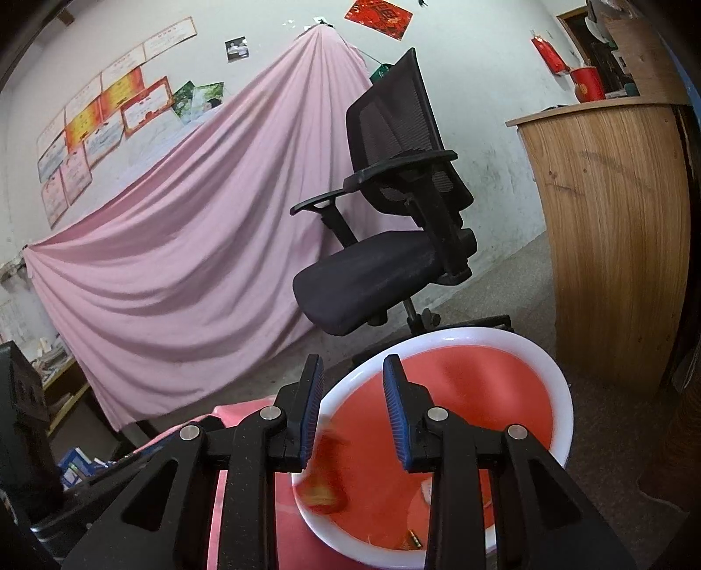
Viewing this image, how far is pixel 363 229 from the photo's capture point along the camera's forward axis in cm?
103.9

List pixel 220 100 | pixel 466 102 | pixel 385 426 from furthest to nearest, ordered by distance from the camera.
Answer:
pixel 466 102 → pixel 220 100 → pixel 385 426

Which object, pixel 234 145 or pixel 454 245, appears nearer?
pixel 454 245

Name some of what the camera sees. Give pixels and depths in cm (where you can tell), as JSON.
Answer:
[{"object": "bin", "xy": [557, 377], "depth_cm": 17.3}, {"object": "blurred red wrapper", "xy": [327, 478], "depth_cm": 22.4}, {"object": "red cup", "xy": [587, 83]}]

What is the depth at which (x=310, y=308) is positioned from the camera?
0.594 metres

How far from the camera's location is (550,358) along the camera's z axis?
0.191 meters

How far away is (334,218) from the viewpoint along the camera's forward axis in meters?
0.921

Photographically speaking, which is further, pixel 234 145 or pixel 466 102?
pixel 466 102

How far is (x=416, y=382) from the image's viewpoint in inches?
13.14

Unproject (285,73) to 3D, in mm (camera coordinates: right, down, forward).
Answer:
(-264, -929, 836)

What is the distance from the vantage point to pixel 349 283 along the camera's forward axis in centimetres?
58.0

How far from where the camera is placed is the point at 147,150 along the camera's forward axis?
2.624 ft

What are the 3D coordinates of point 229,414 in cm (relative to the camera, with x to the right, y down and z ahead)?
(-17.3, 17.8, 34.0)

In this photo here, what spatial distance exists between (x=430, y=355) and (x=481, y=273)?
47.39 inches

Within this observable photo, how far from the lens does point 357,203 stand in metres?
1.008

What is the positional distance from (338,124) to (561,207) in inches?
33.75

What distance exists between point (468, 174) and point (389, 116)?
742 millimetres

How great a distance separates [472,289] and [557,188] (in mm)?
902
